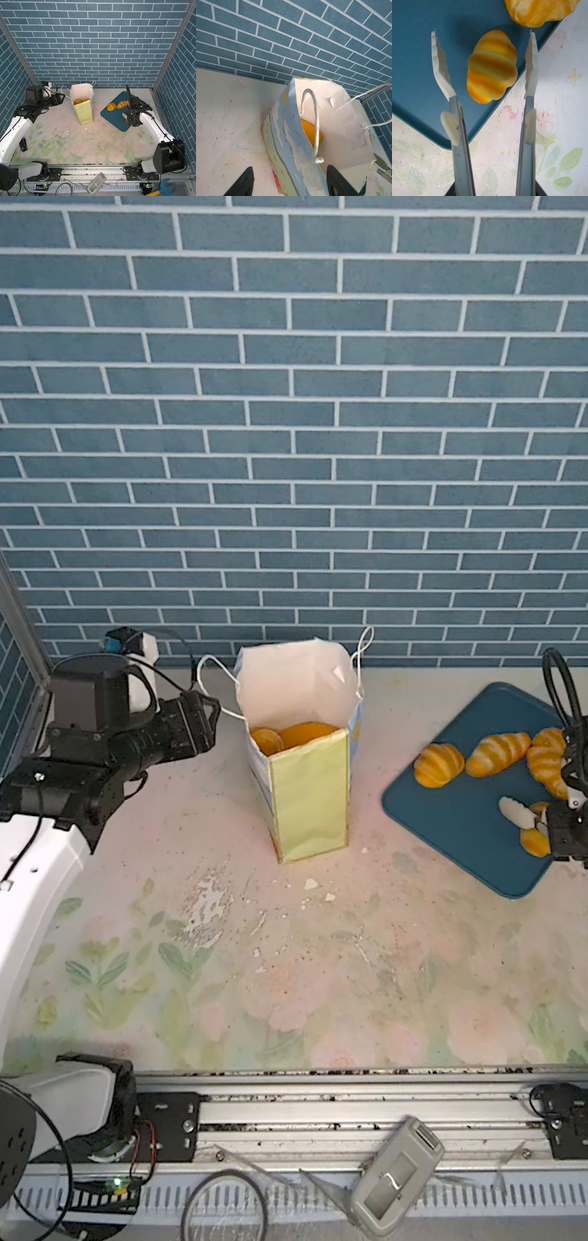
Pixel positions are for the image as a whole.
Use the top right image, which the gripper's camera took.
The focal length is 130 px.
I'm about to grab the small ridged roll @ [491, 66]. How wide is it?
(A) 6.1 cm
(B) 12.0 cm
(A) 6.1 cm
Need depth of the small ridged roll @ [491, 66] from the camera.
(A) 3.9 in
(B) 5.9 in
(B) 5.9 in
